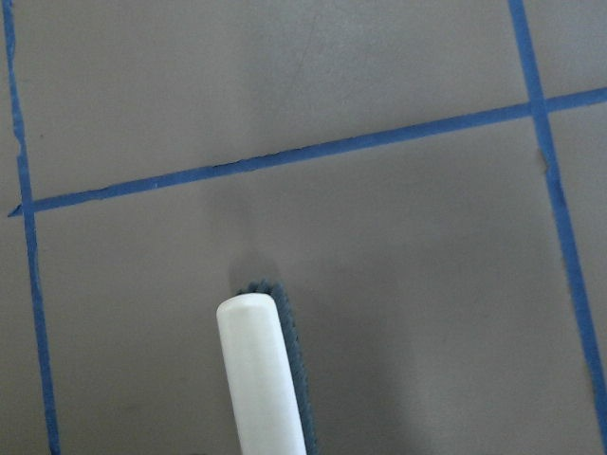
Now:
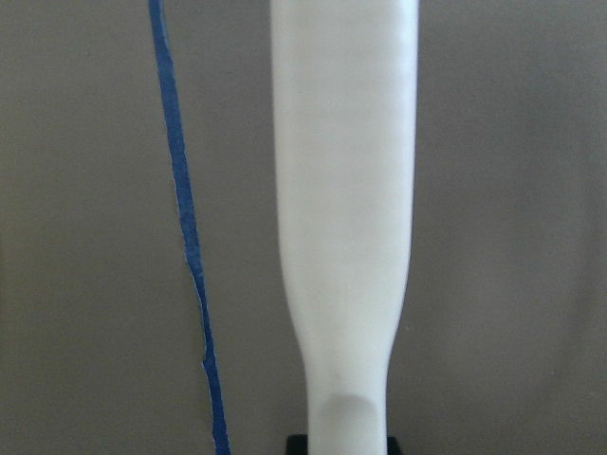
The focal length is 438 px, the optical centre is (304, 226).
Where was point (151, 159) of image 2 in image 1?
[25, 368]
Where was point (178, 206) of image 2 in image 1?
[43, 403]
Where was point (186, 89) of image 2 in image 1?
[51, 317]
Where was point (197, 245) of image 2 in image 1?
[56, 433]
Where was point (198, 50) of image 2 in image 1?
[59, 291]
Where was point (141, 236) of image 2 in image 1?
[17, 426]
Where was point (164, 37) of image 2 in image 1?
[37, 281]
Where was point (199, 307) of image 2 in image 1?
out of view
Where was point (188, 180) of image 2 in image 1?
[50, 383]
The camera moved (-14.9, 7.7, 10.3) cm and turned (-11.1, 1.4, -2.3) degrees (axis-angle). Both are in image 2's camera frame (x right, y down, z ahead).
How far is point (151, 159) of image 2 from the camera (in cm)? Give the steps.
Match in image 1: (25, 368)
Lens distortion: small
Without the rotation = (25, 368) rotated by (11.1, -1.4, 2.3) degrees = (18, 269)
Parallax in x = 18 − 151 = -133 px
Pixels from centre = 18 − 304 = -286 px
Depth = (focal length × move right − pixels from centre × move ahead) / parallax = (438 × (-14.9) − (-286) × 10.3) / (-133) = (-6526.2 − (-2945.8)) / (-133) = -3580.4 / (-133) = 26.9 cm
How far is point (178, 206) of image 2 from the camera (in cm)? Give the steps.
Match in image 1: (43, 403)
Lens distortion: small
Without the rotation = (43, 403) rotated by (11.1, -1.4, 2.3) degrees = (38, 302)
Parallax in x = 38 − 178 = -140 px
Pixels from centre = 38 − 304 = -266 px
Depth = (focal length × move right − pixels from centre × move ahead) / parallax = (438 × (-14.9) − (-266) × 10.3) / (-140) = (-6526.2 − (-2739.8)) / (-140) = -3786.4 / (-140) = 27.0 cm
